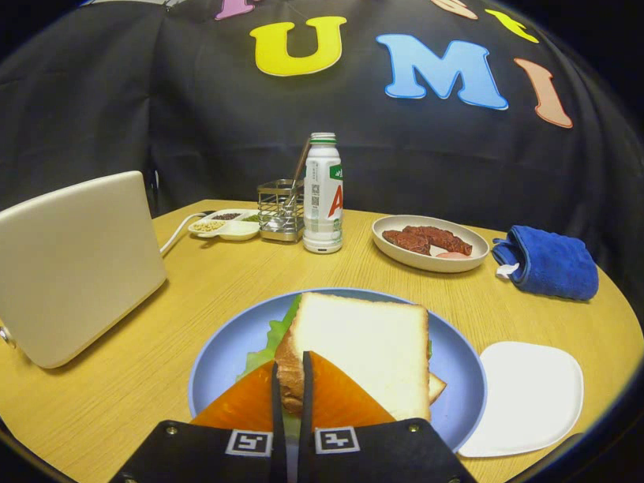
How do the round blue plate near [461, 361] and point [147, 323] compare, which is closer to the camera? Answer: the round blue plate near [461, 361]
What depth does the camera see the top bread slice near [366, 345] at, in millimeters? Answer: 141 mm
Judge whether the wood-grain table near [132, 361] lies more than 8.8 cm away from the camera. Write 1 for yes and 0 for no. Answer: 1
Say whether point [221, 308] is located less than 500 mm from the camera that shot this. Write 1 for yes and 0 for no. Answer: 1
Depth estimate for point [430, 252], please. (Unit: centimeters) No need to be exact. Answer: 40 cm
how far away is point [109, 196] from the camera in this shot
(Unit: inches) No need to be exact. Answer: 7 in
